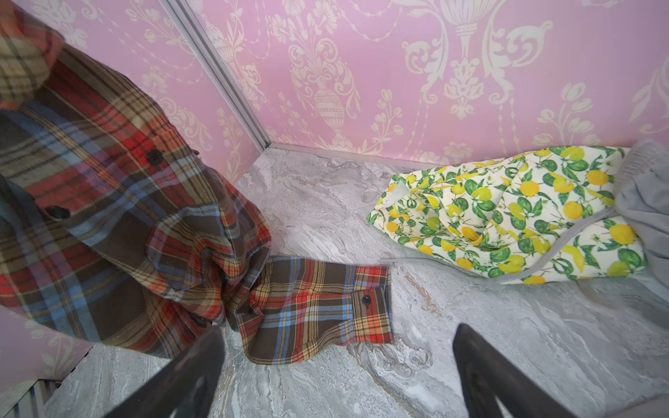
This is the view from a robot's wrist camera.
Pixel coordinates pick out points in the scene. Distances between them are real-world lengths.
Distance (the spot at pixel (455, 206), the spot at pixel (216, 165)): 656 mm
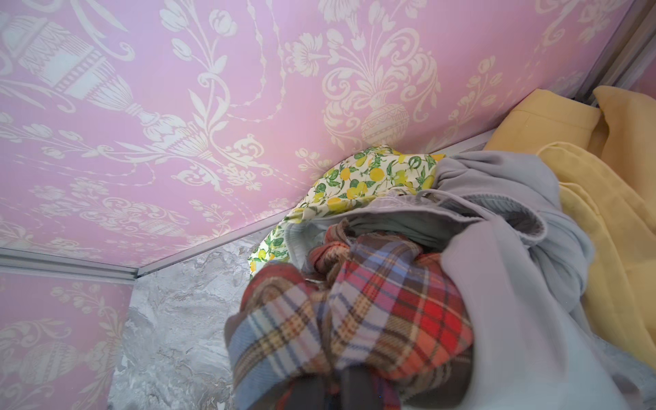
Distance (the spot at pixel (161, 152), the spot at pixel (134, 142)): 34 mm
